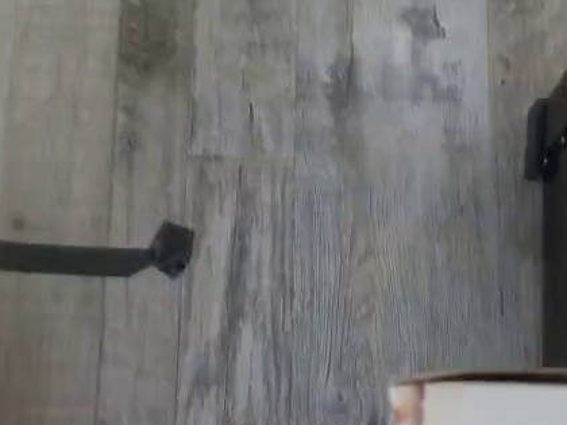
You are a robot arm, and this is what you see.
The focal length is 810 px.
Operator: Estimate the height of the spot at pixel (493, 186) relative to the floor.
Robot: 0.0 in
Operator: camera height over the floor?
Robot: 20.2 in
